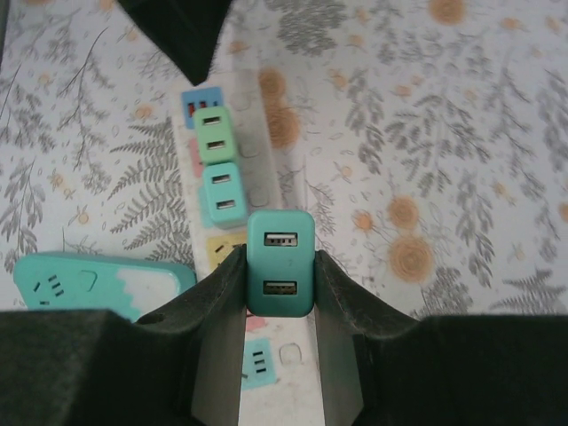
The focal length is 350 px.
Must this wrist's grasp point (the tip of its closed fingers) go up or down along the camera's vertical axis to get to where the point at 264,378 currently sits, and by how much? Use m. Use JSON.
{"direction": "down", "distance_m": 0.107}

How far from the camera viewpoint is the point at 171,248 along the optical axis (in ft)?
0.994

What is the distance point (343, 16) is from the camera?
0.348 meters

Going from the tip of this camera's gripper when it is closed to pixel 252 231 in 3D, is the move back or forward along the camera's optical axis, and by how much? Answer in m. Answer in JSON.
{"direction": "back", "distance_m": 0.019}

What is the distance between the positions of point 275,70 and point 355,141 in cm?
10.3

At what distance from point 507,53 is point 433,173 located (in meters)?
0.155

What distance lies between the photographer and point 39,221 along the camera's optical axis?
30.0 centimetres

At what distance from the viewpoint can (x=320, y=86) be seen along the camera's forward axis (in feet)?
1.099

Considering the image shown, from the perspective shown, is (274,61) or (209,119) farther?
(274,61)

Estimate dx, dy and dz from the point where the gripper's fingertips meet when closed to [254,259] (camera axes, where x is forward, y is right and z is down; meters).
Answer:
(-0.019, -0.010, -0.001)

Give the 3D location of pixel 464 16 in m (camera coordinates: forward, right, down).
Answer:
(0.357, 0.185, -0.202)

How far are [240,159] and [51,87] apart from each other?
0.196 meters

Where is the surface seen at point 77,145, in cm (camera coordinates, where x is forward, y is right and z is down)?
(31.2, -18.8, -5.9)

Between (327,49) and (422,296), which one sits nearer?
(422,296)

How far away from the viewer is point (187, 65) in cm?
23.0

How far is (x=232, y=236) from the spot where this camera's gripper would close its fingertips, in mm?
134

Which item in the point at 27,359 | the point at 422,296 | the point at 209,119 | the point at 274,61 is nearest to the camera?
the point at 27,359

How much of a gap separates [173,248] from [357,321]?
0.257 m

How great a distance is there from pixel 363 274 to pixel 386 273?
0.021 m

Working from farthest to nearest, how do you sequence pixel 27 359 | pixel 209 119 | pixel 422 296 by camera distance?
pixel 422 296 > pixel 209 119 > pixel 27 359

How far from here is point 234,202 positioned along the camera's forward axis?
0.238 metres

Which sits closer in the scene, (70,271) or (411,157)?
(70,271)

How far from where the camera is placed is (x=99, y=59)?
1.069ft

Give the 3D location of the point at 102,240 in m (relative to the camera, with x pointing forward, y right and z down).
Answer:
(0.300, -0.159, 0.025)

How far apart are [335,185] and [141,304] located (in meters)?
0.189

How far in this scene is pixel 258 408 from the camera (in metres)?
0.258

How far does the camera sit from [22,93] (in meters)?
0.316
